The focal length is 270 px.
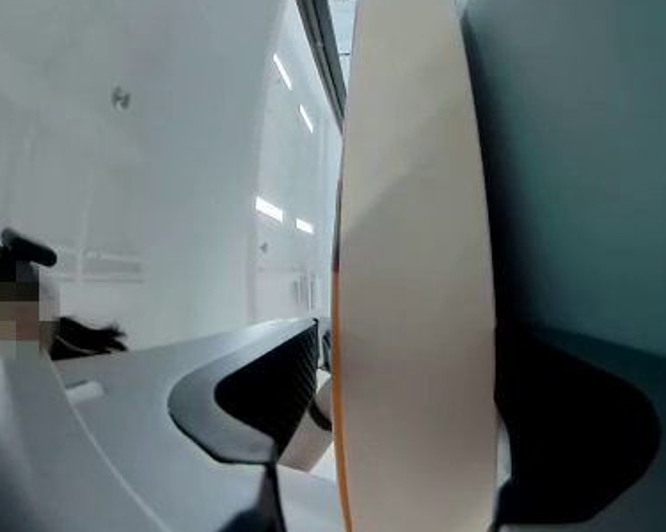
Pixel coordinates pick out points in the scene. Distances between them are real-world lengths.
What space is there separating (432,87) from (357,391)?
0.411 feet

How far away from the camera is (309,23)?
54.0cm

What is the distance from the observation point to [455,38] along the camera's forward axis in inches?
3.41

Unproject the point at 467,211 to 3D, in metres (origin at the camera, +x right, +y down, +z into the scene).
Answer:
(0.050, -0.019, 0.091)

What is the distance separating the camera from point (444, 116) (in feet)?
0.297

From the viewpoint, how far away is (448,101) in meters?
0.090

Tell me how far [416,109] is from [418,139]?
0.56 inches

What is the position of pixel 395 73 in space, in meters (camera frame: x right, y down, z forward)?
(0.023, -0.083, 0.094)

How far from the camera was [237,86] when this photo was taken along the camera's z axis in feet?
9.046

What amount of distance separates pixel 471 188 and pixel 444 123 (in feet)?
0.099

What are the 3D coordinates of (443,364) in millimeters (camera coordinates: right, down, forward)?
(38, 38, 94)

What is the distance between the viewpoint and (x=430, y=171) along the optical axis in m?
0.093

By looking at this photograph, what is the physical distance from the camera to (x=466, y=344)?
9.2 cm

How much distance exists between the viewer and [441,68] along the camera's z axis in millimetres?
89

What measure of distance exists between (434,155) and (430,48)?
5.6cm

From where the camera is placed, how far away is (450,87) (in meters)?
0.089
